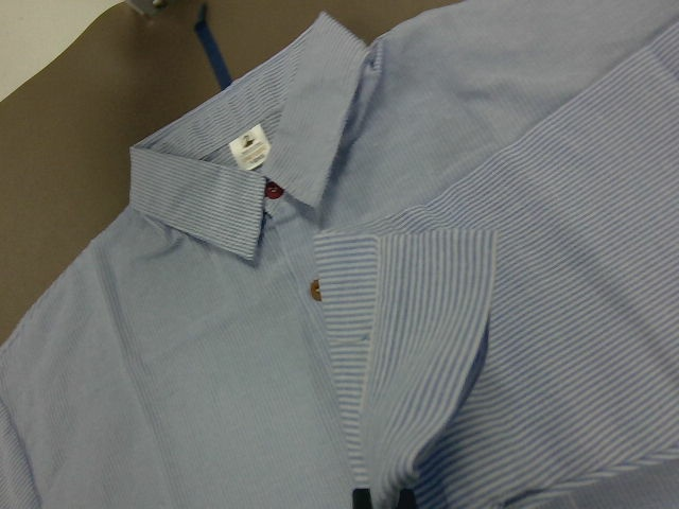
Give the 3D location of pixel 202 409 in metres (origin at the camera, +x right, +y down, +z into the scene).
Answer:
(-0.086, 0.098, 0.306)

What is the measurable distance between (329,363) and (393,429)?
0.116 m

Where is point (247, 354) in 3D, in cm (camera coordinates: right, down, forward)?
(-5.7, 6.2, 30.0)

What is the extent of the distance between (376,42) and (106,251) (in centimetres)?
23.3

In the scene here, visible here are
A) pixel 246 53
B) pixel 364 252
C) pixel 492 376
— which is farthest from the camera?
pixel 246 53

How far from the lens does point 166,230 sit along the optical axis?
1.097 ft

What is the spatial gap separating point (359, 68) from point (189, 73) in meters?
0.133

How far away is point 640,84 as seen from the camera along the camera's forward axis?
24.6 centimetres

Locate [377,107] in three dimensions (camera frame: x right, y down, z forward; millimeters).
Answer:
(22, -87, 295)

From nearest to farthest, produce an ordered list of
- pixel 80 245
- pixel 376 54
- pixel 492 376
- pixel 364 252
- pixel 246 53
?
pixel 364 252
pixel 492 376
pixel 376 54
pixel 246 53
pixel 80 245

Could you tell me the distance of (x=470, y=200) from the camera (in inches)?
10.56

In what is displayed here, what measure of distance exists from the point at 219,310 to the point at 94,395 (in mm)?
112

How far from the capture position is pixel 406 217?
0.906ft

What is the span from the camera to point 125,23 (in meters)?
0.369

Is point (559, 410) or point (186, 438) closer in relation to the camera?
point (559, 410)

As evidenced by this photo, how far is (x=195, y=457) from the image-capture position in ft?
0.991

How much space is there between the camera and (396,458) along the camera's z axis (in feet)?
0.523

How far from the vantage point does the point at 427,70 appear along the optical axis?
286 mm

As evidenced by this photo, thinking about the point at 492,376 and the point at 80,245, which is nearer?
the point at 492,376

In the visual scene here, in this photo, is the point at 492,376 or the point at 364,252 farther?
the point at 492,376

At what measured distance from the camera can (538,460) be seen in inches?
8.42

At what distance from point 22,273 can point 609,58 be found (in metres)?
0.418

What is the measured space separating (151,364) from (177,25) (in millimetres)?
239
